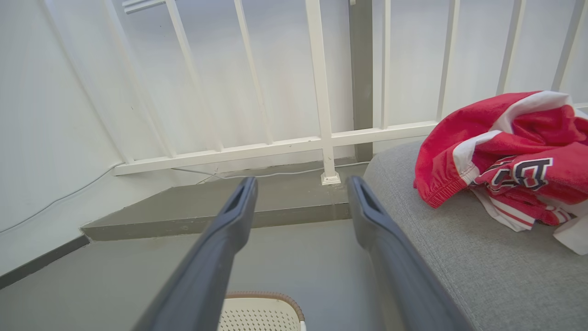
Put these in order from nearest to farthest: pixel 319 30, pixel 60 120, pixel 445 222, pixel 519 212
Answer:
1. pixel 519 212
2. pixel 445 222
3. pixel 319 30
4. pixel 60 120

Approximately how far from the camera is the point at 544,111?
0.236m

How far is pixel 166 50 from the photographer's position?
91.8 cm

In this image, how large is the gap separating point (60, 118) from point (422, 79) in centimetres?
138.9

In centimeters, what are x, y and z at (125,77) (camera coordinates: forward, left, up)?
(84.1, 64.5, 33.5)

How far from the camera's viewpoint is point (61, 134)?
76.7cm

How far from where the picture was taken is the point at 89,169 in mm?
851

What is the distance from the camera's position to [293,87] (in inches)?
38.40

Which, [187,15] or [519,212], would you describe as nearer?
[519,212]

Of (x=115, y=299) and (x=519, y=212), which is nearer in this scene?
(x=519, y=212)

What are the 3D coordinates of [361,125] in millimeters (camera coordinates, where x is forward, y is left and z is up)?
(980, -300, 170)

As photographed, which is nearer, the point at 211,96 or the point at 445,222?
the point at 445,222

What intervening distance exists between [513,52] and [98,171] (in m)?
1.507

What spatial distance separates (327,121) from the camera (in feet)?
2.553

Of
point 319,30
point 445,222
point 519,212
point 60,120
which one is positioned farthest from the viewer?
point 60,120

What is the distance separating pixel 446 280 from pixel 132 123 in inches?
43.39

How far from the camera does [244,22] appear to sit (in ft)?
2.139

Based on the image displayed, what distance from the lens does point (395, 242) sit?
0.071 meters

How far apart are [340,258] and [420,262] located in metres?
0.655

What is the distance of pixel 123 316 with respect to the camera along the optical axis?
23.76 inches

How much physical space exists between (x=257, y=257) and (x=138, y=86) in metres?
0.696

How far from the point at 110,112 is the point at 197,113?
332 millimetres

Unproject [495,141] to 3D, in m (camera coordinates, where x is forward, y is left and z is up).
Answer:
(0.237, -0.220, 0.025)
